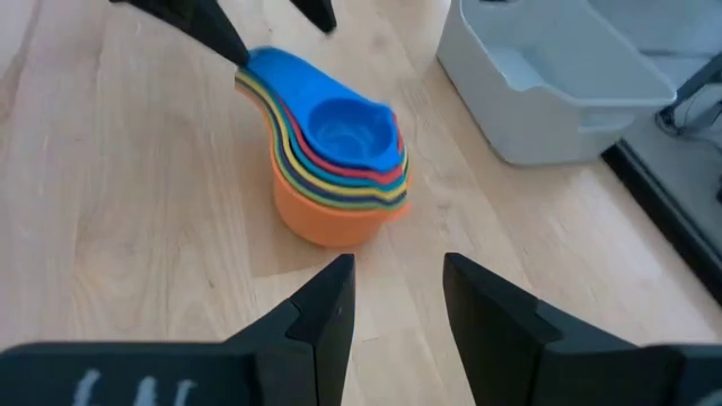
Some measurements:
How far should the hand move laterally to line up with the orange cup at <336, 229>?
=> left 25 mm
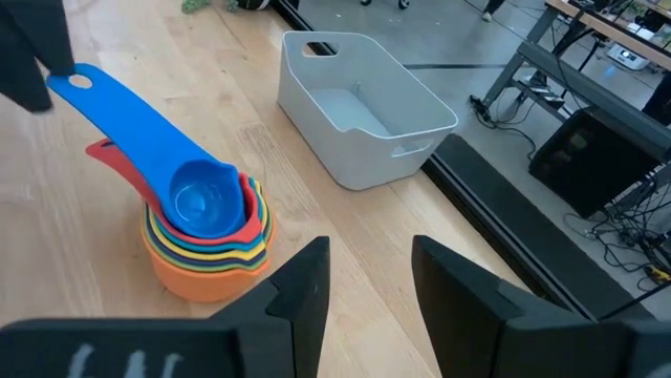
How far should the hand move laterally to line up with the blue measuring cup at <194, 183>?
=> left 101 mm
